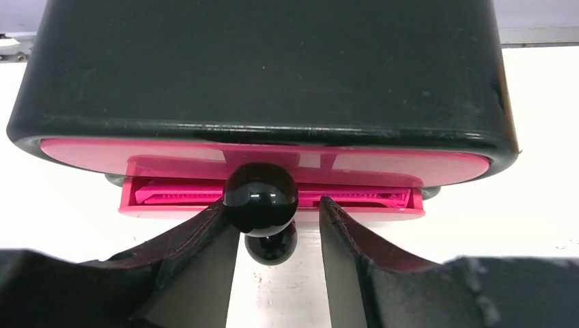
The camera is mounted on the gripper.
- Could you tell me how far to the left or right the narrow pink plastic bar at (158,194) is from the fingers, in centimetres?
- 6.7 centimetres to the left
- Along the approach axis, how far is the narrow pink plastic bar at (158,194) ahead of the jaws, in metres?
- 0.009 metres
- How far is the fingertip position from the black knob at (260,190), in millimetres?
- 40 millimetres
